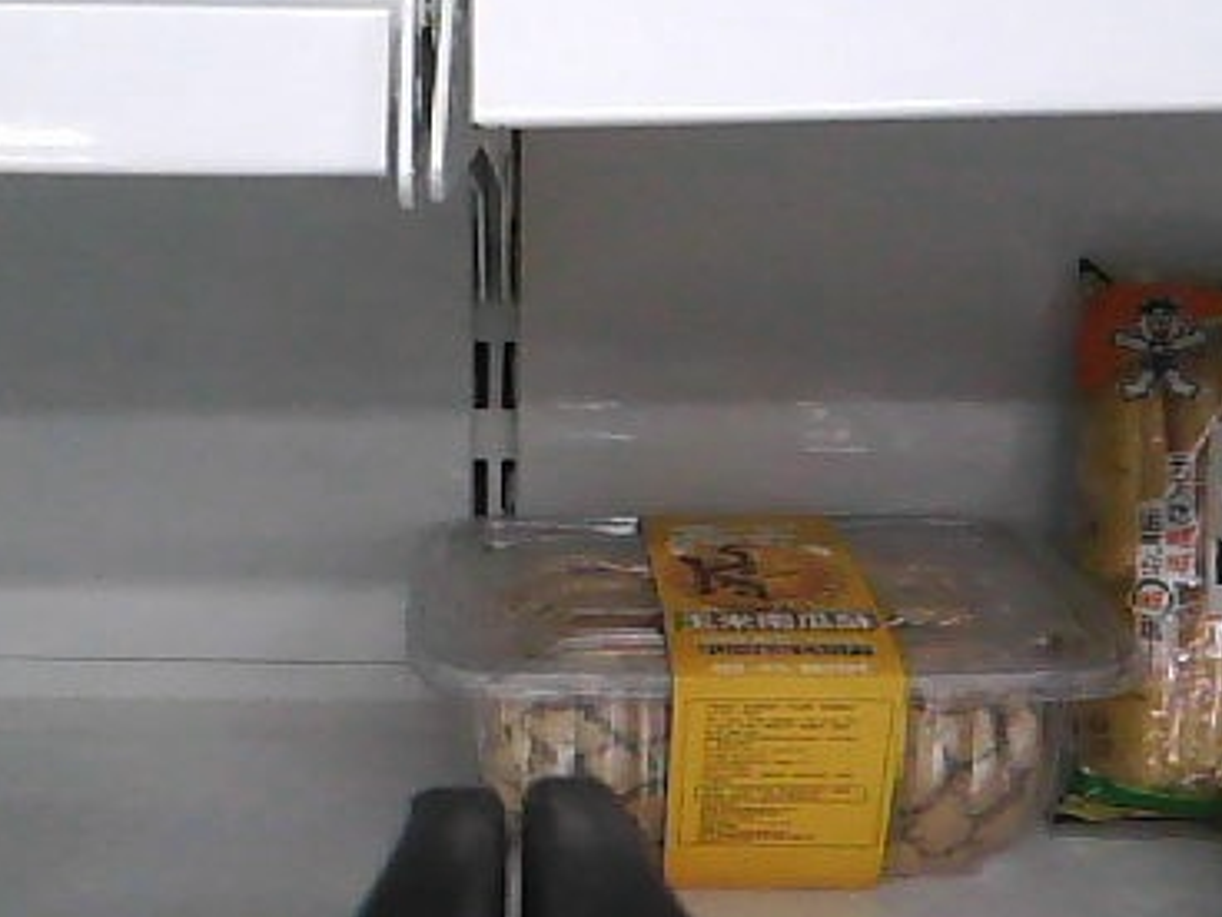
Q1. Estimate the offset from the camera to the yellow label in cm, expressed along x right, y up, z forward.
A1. (8.8, -5.0, 52.5)

